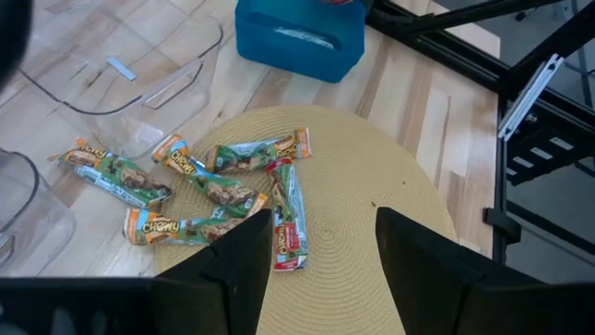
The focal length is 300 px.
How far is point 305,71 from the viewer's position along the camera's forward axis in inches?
18.03

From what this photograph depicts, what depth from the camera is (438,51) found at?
0.562 m

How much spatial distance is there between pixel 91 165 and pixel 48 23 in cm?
22.7

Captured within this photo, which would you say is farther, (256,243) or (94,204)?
(94,204)

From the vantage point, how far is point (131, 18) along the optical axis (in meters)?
0.426

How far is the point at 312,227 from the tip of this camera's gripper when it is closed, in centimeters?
25.9

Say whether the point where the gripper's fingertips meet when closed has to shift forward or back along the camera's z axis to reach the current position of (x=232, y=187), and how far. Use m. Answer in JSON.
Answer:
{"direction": "forward", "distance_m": 0.228}

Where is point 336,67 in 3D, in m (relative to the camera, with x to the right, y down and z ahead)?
(0.054, -0.152, 0.443)

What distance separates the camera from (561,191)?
1799 millimetres

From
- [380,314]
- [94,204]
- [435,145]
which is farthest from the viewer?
[435,145]

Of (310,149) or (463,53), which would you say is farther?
(463,53)

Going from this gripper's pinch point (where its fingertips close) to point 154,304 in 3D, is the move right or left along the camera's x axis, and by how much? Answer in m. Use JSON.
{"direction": "left", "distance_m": 0.027}

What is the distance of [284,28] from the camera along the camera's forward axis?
1.638 feet

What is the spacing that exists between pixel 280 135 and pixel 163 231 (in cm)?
19.0

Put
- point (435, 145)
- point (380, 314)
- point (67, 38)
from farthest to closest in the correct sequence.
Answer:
point (435, 145), point (67, 38), point (380, 314)

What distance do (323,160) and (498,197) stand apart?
0.289m

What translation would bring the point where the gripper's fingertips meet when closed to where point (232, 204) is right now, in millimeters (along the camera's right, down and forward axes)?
(-83, 18, 222)

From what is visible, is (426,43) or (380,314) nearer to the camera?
(380,314)

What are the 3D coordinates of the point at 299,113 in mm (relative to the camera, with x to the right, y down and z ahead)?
(0, -82, 432)

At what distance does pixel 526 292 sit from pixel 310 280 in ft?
1.020

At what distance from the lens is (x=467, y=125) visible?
1.706 feet

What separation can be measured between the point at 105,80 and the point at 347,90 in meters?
0.336

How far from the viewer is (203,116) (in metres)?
0.390

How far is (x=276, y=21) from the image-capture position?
497 mm

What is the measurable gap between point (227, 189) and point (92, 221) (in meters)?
0.139

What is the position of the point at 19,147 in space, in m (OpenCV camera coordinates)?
(-0.298, -0.025, 0.317)

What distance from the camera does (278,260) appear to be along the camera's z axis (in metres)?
0.325
